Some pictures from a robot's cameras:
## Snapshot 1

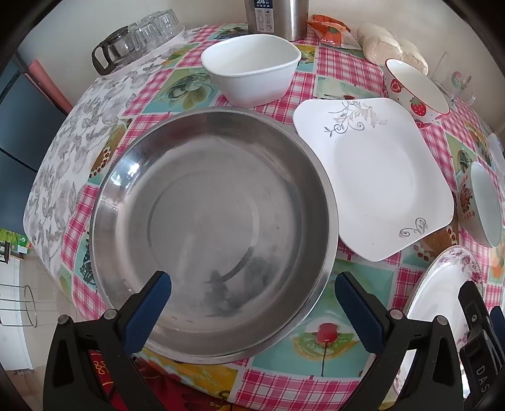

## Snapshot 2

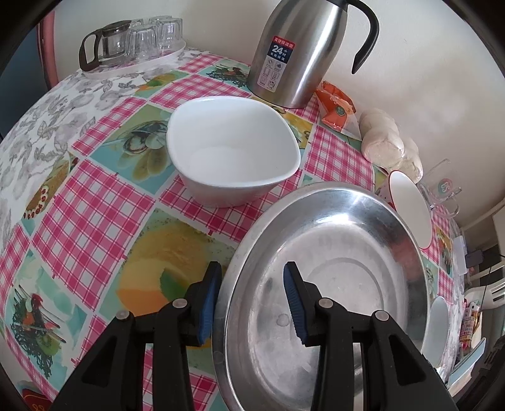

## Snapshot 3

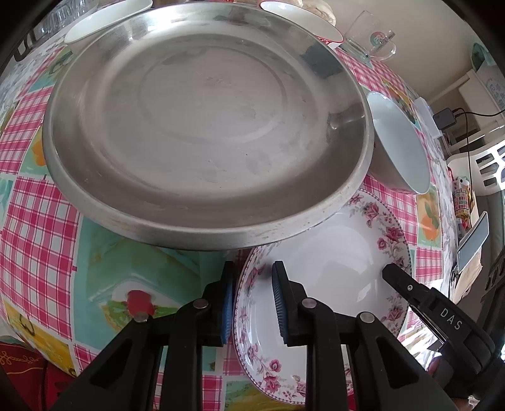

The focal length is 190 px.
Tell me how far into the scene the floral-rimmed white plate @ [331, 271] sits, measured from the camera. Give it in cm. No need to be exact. 15 cm from the camera.
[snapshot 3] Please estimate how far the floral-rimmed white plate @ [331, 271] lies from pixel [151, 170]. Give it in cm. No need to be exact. Estimated: 15 cm.
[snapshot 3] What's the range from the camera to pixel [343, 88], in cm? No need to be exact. About 13 cm.
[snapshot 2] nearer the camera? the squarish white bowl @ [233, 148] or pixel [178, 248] Pixel [178, 248], it seems.
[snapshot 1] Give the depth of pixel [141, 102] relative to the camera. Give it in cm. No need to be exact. It's 24 cm away.
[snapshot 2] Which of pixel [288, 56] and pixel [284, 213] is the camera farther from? I think pixel [288, 56].
